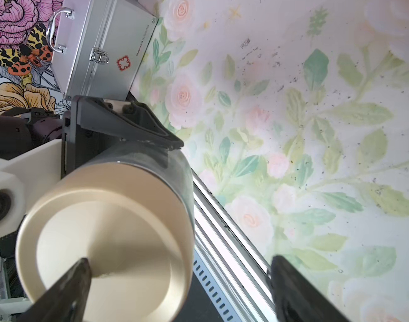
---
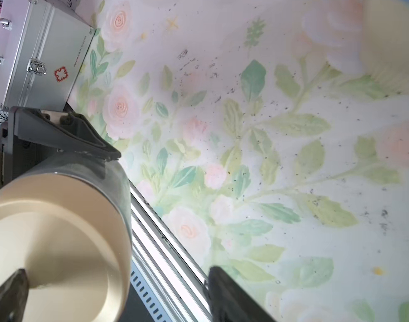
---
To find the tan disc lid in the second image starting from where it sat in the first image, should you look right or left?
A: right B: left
B
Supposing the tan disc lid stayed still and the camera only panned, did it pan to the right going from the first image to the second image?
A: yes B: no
A
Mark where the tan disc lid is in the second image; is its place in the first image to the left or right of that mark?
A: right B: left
A
